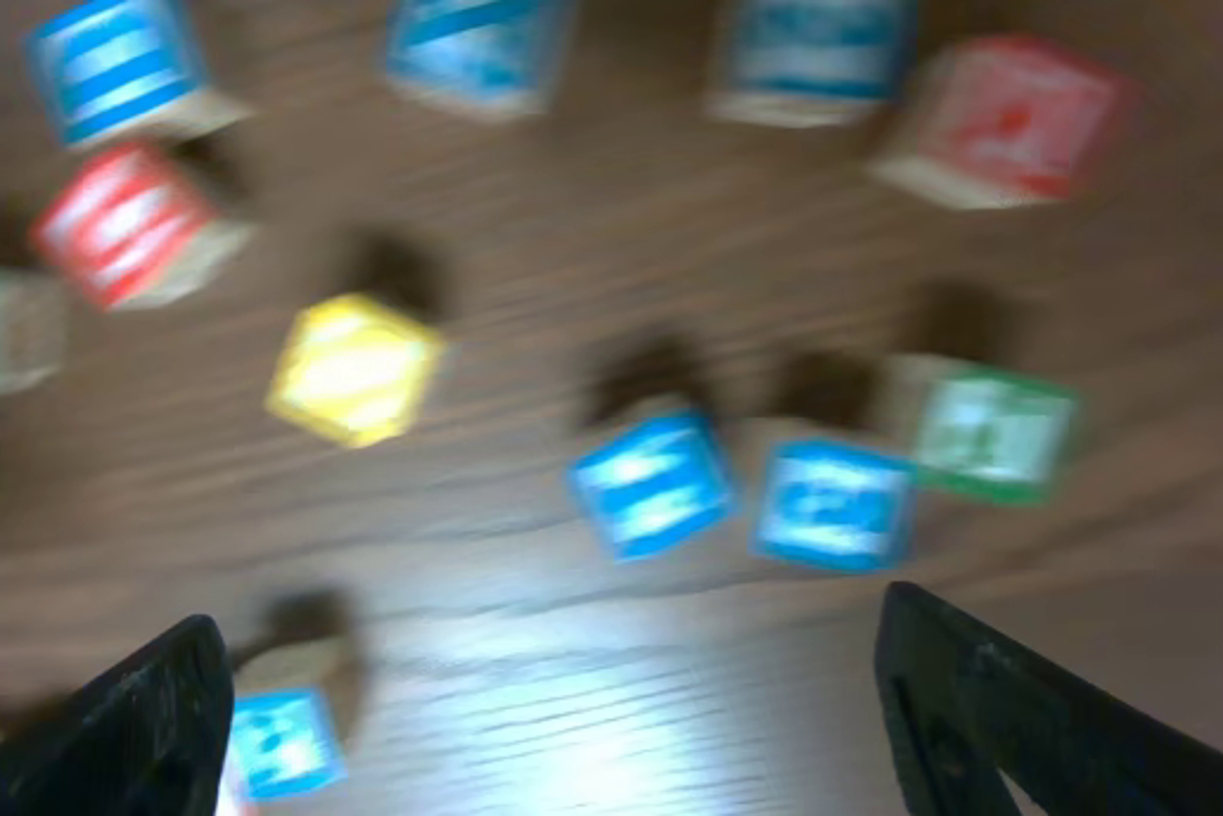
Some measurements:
> Ignore everything else; how wide is the blue T-or-I block at 835,485?
To fit around the blue T-or-I block at 835,485, the fingers should spread 3.5 centimeters.
> Can you tell how far the blue T-or-I block at 835,485 is from the camera?
From the viewpoint of this photo, the blue T-or-I block at 835,485 is 19.0 centimeters away.
> How far is the blue T-or-I block at 835,485 to the blue-printed cube at 487,10?
The distance of the blue T-or-I block at 835,485 from the blue-printed cube at 487,10 is about 14.2 centimeters.
> How far is the yellow-faced cube at 361,352 from me, looking through this camera?
The camera is separated from the yellow-faced cube at 361,352 by 19.6 centimeters.
